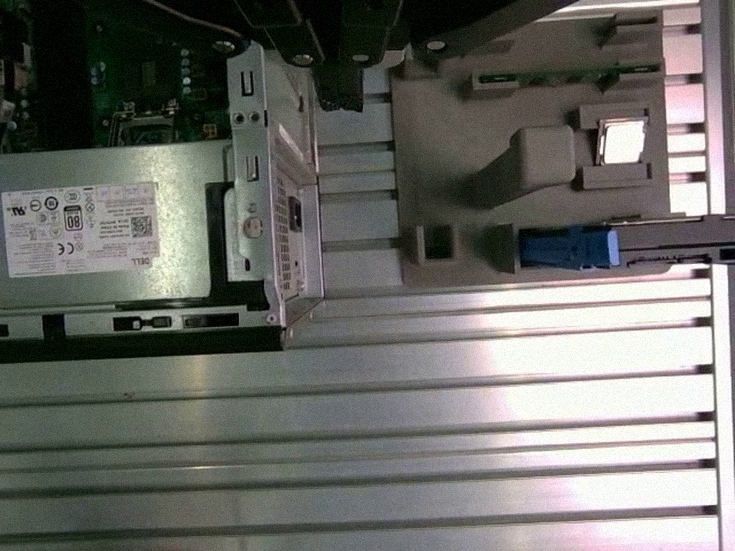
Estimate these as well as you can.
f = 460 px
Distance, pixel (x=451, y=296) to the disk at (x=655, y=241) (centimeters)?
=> 17.6
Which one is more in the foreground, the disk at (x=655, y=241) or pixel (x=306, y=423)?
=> disk at (x=655, y=241)
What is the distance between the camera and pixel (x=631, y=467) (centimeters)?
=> 37.7
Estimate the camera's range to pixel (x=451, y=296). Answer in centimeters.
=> 37.6
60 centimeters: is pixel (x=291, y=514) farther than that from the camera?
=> Nope
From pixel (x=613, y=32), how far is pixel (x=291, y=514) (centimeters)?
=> 46.6
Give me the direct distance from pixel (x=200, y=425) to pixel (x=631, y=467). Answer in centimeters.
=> 36.5
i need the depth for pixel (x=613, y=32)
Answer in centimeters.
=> 34.3
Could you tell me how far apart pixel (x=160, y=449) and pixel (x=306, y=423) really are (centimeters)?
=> 12.8
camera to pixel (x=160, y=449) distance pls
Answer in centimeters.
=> 38.5
